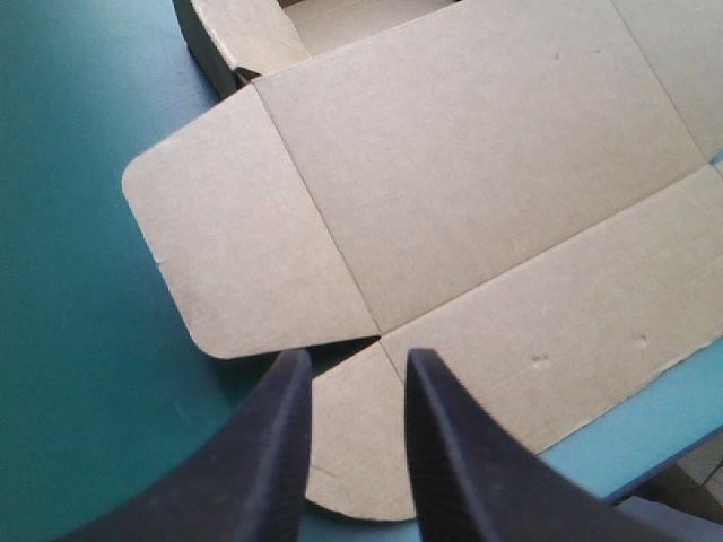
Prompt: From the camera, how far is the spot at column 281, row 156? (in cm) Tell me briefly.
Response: The range from the camera to the spot at column 281, row 156 is 32.8cm.

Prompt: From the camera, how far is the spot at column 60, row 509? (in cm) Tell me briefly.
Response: The range from the camera to the spot at column 60, row 509 is 31.4cm.

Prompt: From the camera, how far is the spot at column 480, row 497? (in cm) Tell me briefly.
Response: The range from the camera to the spot at column 480, row 497 is 6.7cm.

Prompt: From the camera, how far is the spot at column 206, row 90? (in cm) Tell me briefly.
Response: The range from the camera to the spot at column 206, row 90 is 48.9cm.

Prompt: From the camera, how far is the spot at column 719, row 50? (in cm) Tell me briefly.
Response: The range from the camera to the spot at column 719, row 50 is 38.2cm.

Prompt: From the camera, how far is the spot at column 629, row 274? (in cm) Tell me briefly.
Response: The range from the camera to the spot at column 629, row 274 is 34.2cm.

